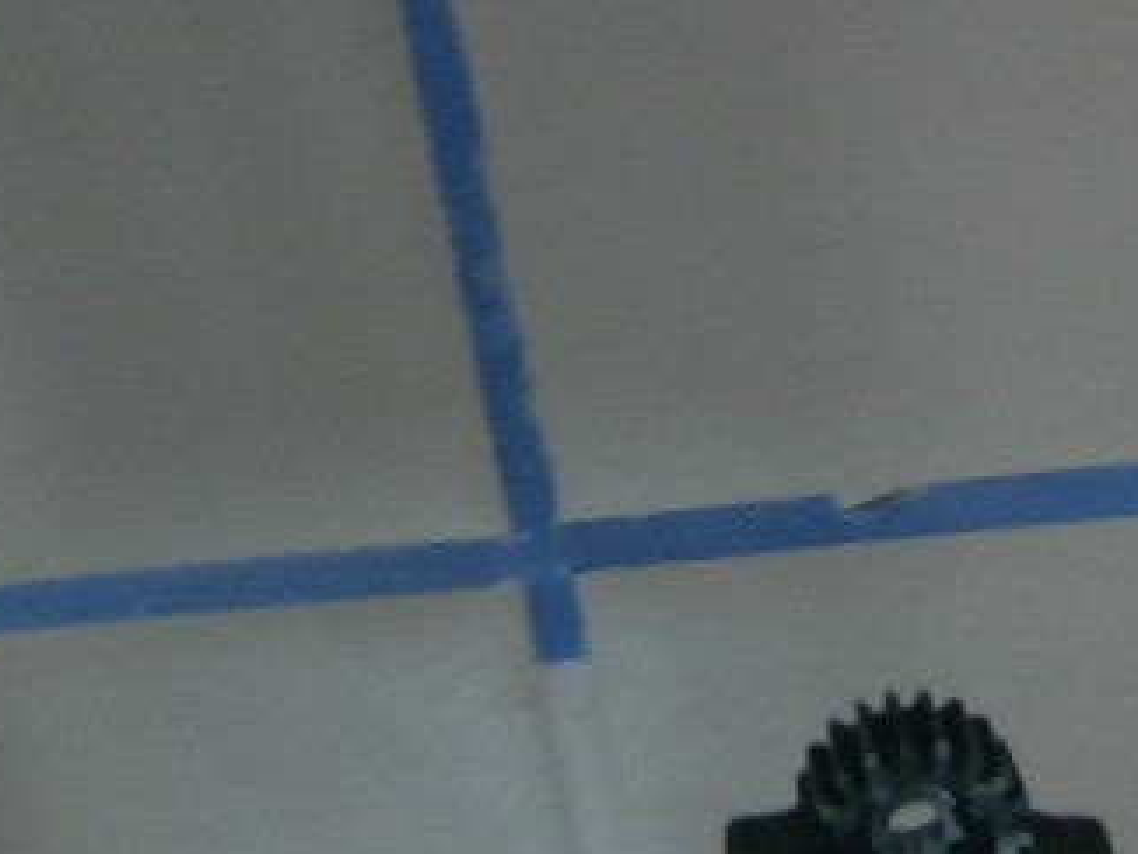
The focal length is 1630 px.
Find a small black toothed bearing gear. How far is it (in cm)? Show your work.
Pixel: (894, 841)
Edges: (809, 835), (1027, 801)
Span in pixels = √((1027 - 809)² + (835 - 801)²) = 221 px
Real span ≈ 2.1 cm
Depth = focal length × real span / span in pixels = 1630 × 2.1 / 221 = 15.5 cm
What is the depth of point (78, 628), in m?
0.27
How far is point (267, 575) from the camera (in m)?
0.26
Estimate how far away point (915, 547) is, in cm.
24.5
